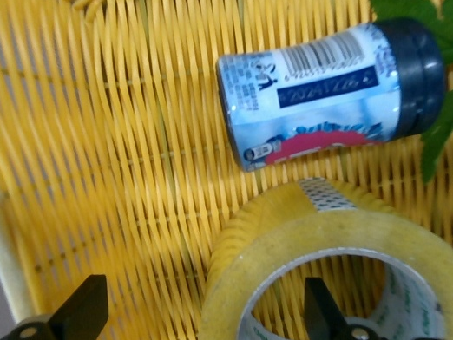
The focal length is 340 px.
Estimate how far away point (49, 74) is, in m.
0.143
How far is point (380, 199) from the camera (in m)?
0.165
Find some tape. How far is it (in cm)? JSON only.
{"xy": [314, 226], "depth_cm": 12.2}
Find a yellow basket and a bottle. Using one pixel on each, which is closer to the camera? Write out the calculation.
Yellow basket: pixel (96, 166), depth: about 16.3 cm
Bottle: pixel (364, 85), depth: about 11.6 cm
Comparison: 11.6 < 16.3
Closer: bottle
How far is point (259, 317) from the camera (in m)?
0.183
